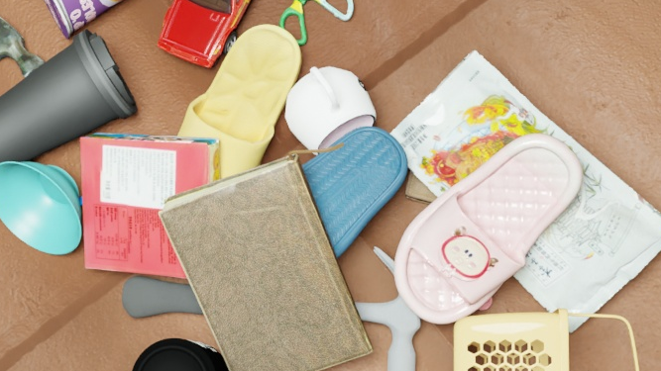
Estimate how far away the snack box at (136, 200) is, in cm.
94.5
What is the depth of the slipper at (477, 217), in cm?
88.1
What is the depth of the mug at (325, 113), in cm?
94.7
